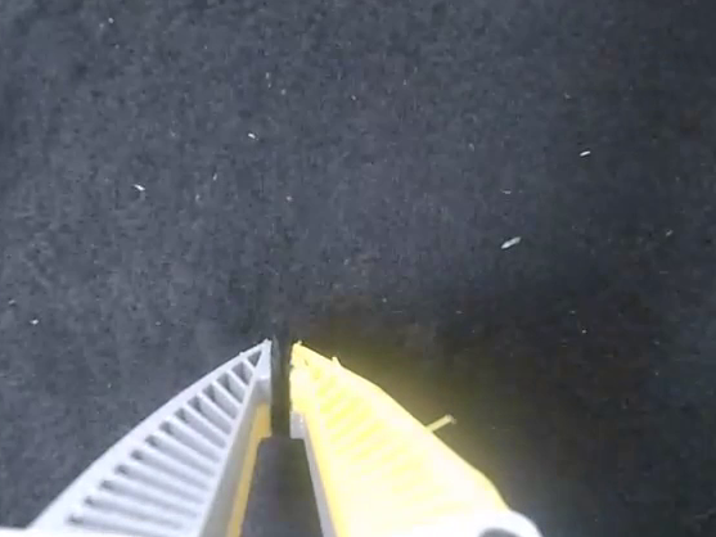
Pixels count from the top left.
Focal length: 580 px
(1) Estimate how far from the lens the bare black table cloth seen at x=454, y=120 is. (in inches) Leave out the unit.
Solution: 5.7
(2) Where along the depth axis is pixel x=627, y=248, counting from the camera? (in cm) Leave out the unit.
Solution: 14.2
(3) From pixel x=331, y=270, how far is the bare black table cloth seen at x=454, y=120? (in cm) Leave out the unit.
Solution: 4.8
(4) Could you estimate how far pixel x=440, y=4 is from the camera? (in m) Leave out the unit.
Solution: 0.147
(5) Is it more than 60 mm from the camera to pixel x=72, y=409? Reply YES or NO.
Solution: YES
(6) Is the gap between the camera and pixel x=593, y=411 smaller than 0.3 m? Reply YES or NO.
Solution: YES
